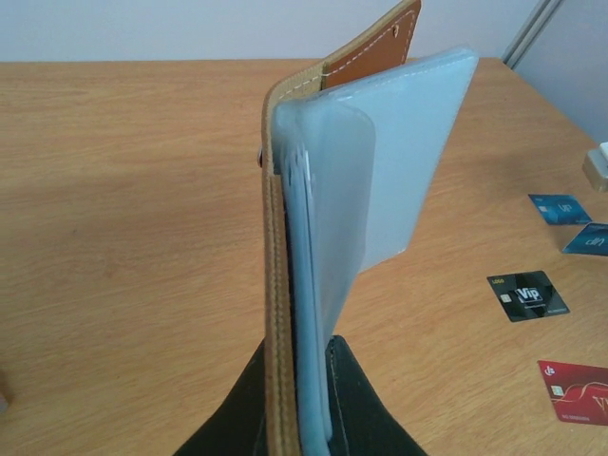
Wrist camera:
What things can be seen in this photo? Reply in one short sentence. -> A wooden table holds several plastic cards, with a brown stitched item and a light blue sheet-like piece held up close to the camera by dark gripper fingers.
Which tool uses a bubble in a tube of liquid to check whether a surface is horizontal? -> A spirit level
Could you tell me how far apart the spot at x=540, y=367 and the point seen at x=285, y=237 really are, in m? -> 0.392
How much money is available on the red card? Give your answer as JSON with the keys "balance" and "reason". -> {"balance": null, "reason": "A photo of the card can't show how much money is available on it."}
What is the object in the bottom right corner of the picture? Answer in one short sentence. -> It is a red plastic card lying on the table.
